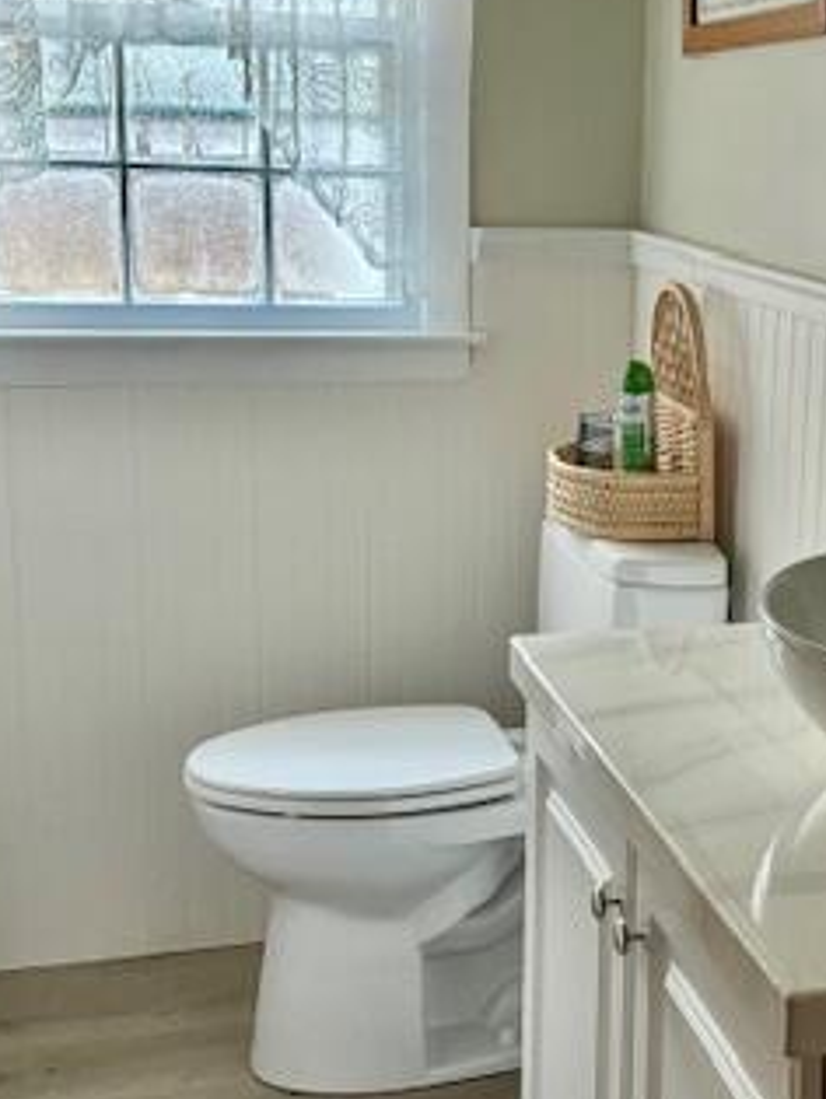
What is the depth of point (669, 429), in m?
2.758
